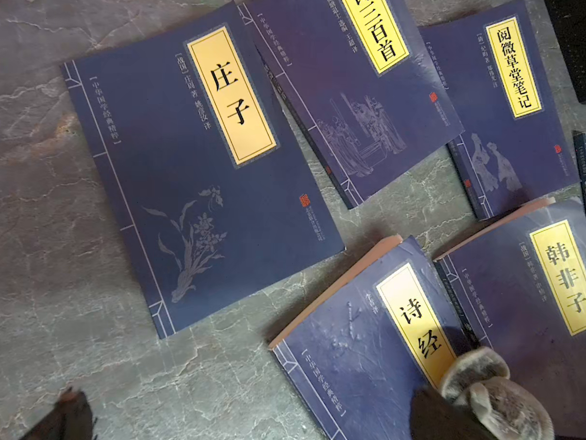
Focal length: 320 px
Guess how far the surface at (x=418, y=177) is from the lens. Measure in cm. Roughly is fine. Number only.
31

Need the closer of the surface at (x=572, y=77) and the surface at (x=453, y=197) to the camera.
surface at (x=453, y=197)

What's the as-the-crow-flies distance from the surface at (x=572, y=77) to the surface at (x=453, y=197)? Measure in cm. Roughly is fine. Number only.
26

The surface at (x=176, y=259) — depth? Measure in cm. Roughly is fine. Number only.
20

If I drew a straight line from the surface at (x=304, y=385) to the surface at (x=211, y=271), how long would it be? Measure in cm. Roughly is fine. Number only.
10

